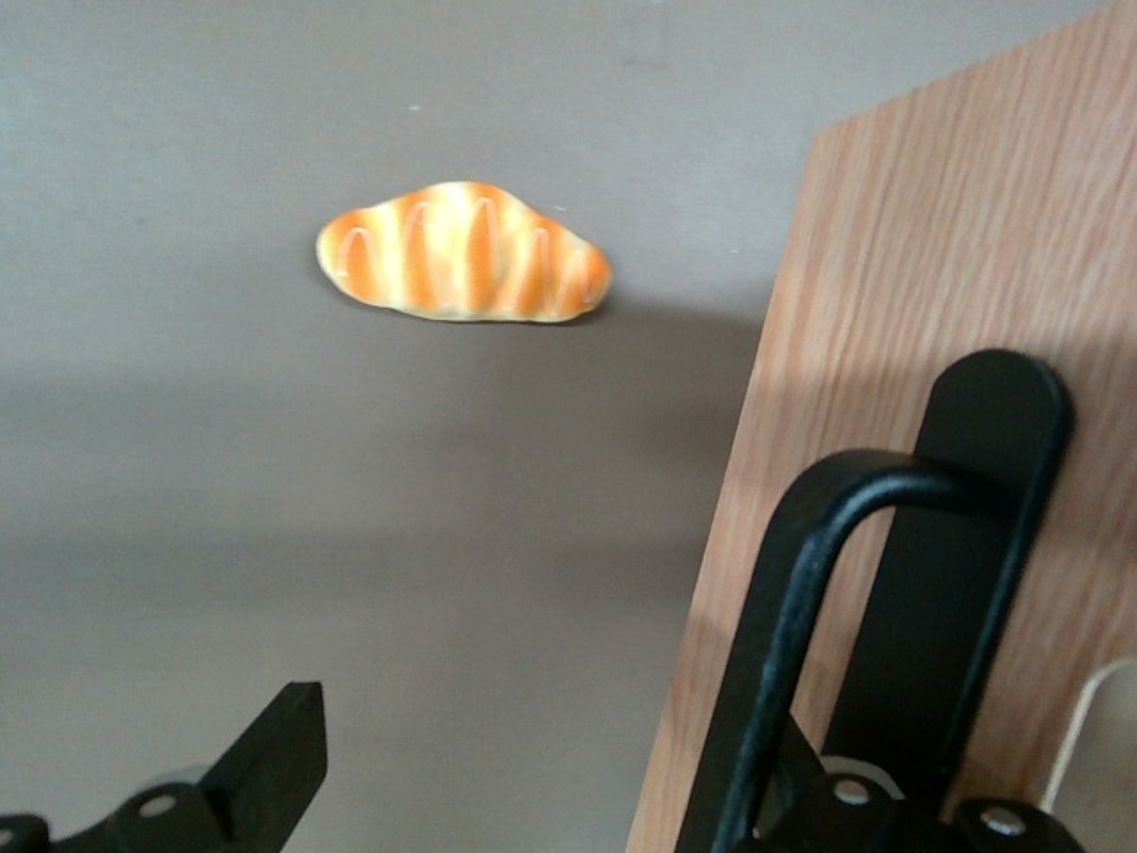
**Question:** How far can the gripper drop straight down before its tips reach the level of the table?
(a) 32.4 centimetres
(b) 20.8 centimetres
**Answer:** (b) 20.8 centimetres

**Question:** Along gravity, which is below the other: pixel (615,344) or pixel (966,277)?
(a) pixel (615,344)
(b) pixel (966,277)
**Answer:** (a) pixel (615,344)

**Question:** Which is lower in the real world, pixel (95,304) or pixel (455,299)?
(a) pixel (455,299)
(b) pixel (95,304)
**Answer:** (b) pixel (95,304)

